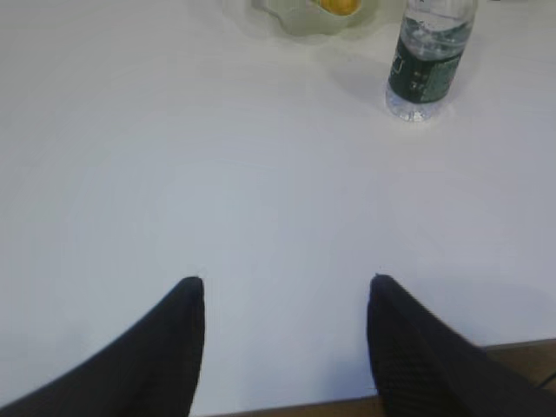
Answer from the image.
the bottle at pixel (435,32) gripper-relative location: 0.123 m right; 0.070 m up; 0.271 m forward.
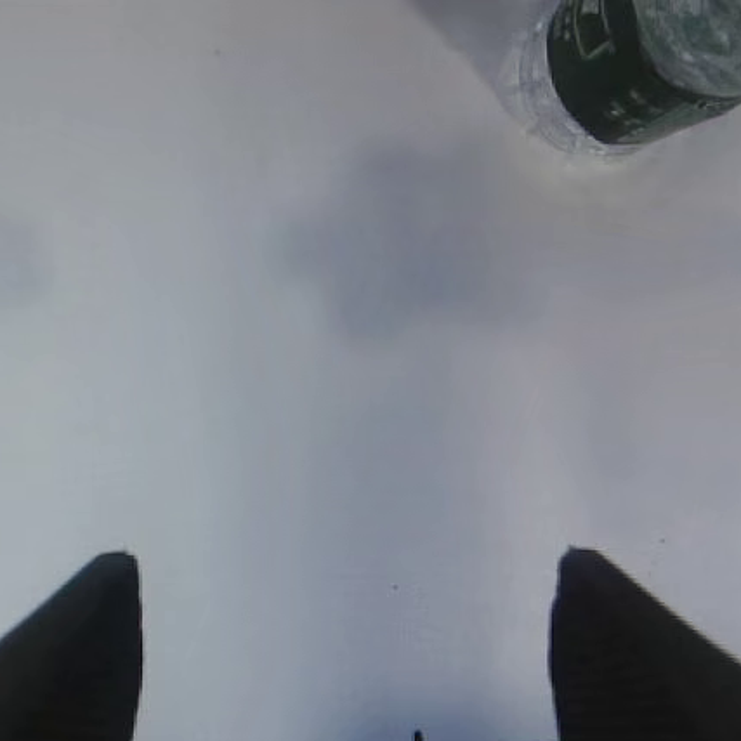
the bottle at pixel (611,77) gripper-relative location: 0.081 m right; 0.067 m up; 0.176 m forward.
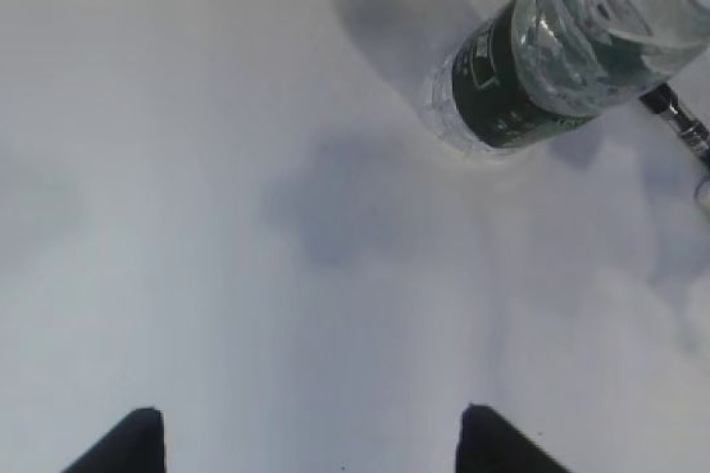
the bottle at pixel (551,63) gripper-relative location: 0.085 m right; 0.066 m up; 0.135 m forward.
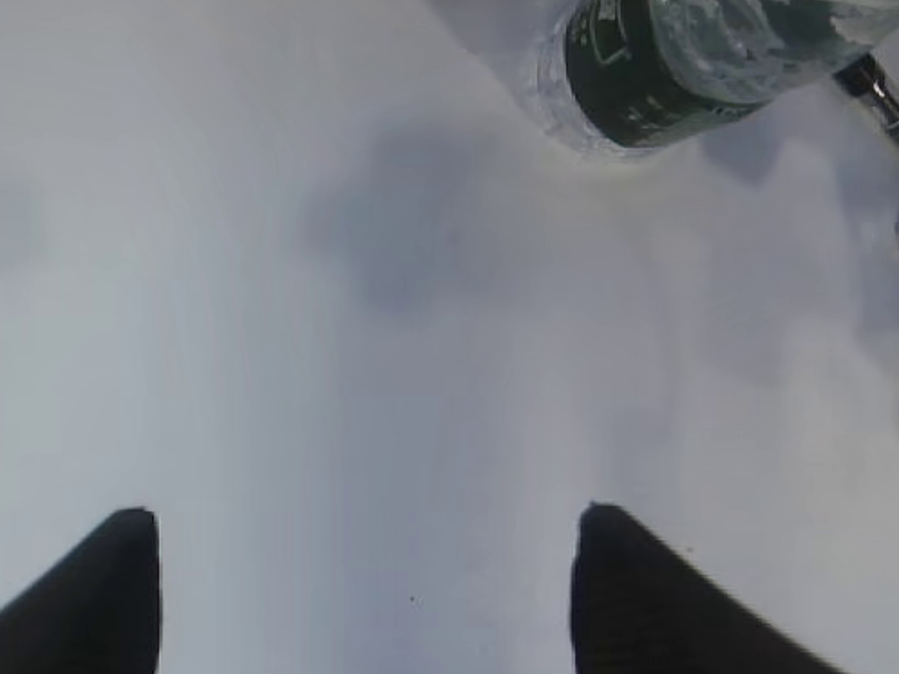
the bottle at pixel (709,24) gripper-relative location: 0.085 m right; 0.066 m up; 0.134 m forward.
